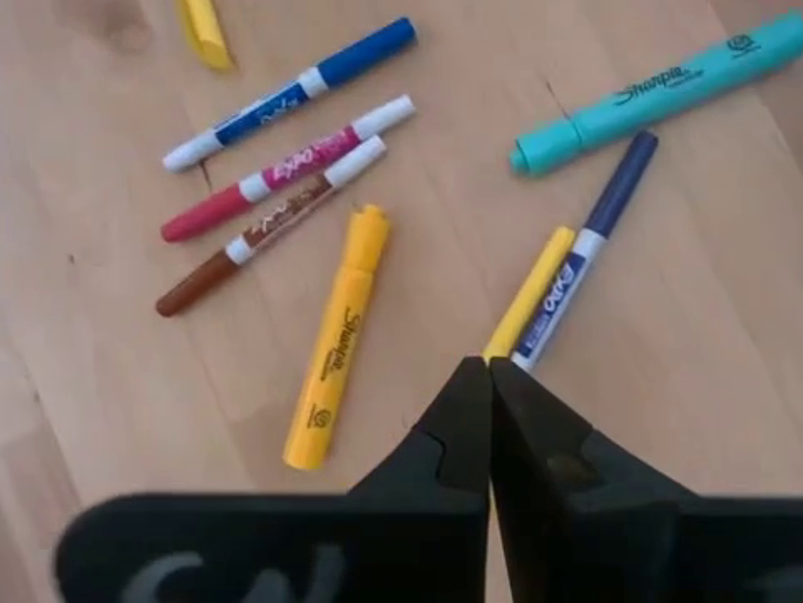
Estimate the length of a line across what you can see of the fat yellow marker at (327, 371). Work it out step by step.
Actual size ≈ 12.0 cm
Opposite edges: (300, 467), (376, 206)
Size in pixels = √((376 − 300)² + (467 − 206)²) = 272 px
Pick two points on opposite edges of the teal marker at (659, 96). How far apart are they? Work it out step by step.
Actual size ≈ 1.8 cm
Opposite edges: (651, 77), (668, 116)
Size in pixels = √((668 − 651)² + (116 − 77)²) = 43 px
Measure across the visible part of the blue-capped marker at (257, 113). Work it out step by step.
Actual size ≈ 13.5 cm
Opposite edges: (164, 165), (412, 28)
Size in pixels = √((412 − 164)² + (165 − 28)²) = 283 px
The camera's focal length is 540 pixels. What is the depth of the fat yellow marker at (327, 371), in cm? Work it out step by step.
Depth = focal length × actual size ÷ size in pixels = 540 × 12.0 ÷ 272 = 23.8 cm
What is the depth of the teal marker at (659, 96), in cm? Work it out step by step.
Depth = focal length × actual size ÷ size in pixels = 540 × 1.8 ÷ 43 = 22.6 cm
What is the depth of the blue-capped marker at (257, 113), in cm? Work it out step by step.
Depth = focal length × actual size ÷ size in pixels = 540 × 13.5 ÷ 283 = 25.8 cm
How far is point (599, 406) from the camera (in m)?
0.23
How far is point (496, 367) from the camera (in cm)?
9.9
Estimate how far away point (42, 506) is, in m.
0.28
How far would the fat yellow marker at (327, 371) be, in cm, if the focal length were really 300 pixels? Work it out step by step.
Depth = focal length × actual size ÷ size in pixels = 300 × 12.0 ÷ 272 = 13.2 cm
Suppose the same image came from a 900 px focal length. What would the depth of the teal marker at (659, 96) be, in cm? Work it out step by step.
Depth = focal length × actual size ÷ size in pixels = 900 × 1.8 ÷ 43 = 37.7 cm
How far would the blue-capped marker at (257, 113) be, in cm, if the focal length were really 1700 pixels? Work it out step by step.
Depth = focal length × actual size ÷ size in pixels = 1700 × 13.5 ÷ 283 = 81.1 cm
